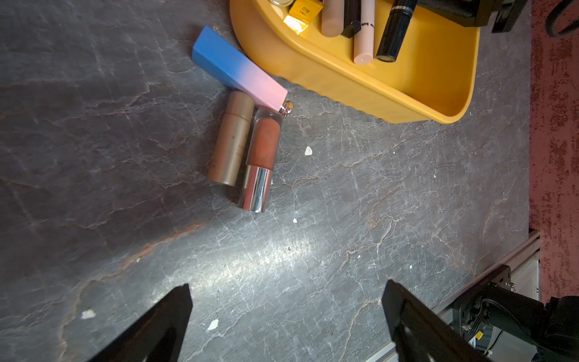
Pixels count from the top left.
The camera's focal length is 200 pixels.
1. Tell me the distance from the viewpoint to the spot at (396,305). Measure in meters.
~0.086 meters.
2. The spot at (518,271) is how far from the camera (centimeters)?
~45.8 centimeters.
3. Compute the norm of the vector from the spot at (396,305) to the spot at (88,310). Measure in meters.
~0.179 meters.
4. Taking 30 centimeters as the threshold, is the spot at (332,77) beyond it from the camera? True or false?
False.
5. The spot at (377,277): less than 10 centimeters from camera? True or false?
False.
